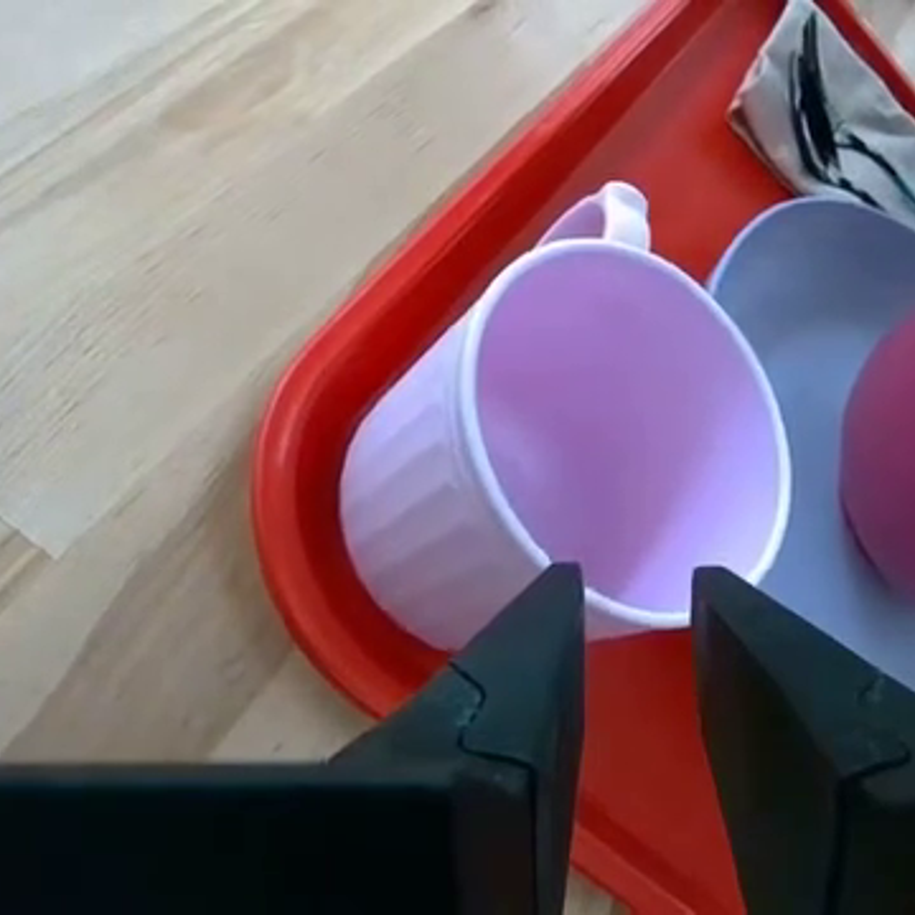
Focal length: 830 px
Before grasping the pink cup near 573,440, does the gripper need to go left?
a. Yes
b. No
a
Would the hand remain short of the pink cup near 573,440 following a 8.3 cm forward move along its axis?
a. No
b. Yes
b
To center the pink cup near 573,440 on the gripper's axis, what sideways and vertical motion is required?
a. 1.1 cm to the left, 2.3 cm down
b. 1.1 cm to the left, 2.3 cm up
a
